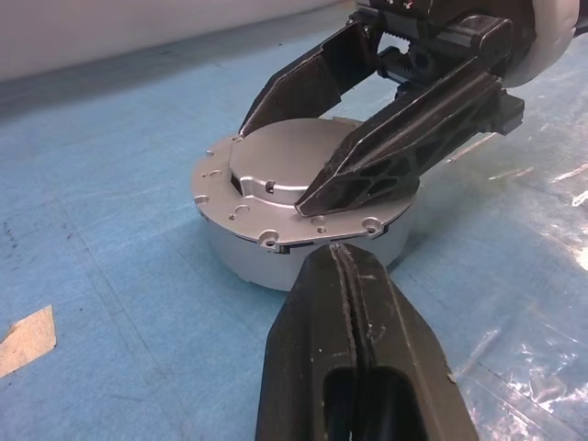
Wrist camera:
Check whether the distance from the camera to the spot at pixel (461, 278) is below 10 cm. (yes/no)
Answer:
No
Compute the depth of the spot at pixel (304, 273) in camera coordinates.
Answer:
8.2 cm
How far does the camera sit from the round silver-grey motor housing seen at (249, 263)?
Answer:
12.7 cm
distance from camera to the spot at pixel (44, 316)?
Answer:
14.8 cm
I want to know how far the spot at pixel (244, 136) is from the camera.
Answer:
15.8 cm
